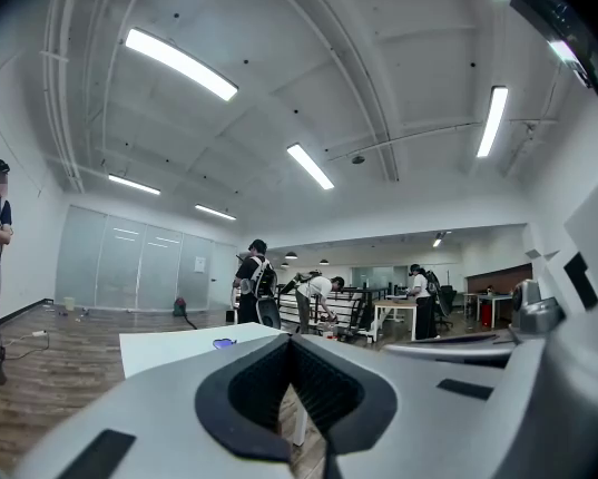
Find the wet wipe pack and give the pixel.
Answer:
(225, 344)

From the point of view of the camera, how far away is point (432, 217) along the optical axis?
2976 millimetres

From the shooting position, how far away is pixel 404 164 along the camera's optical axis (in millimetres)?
3084

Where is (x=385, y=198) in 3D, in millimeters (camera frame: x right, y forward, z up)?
(1946, 3569, 931)

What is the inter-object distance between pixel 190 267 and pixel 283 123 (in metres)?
4.542

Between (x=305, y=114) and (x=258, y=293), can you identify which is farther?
(x=305, y=114)

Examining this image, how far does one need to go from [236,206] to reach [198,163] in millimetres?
2048

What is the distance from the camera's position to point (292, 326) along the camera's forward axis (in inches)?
151.91

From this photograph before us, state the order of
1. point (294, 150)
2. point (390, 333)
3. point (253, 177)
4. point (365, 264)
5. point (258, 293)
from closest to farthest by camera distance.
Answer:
point (258, 293), point (294, 150), point (390, 333), point (253, 177), point (365, 264)

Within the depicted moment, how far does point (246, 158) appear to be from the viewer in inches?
136.31

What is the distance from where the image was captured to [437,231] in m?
2.876

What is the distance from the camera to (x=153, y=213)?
376.7cm

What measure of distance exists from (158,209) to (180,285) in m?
2.307

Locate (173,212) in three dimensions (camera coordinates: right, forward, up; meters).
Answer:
(-3.722, 4.260, 0.889)

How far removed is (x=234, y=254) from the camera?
230.20 inches

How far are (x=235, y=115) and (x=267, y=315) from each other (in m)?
3.184

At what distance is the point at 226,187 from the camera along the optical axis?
4635 millimetres

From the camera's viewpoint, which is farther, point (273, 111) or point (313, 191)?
point (313, 191)
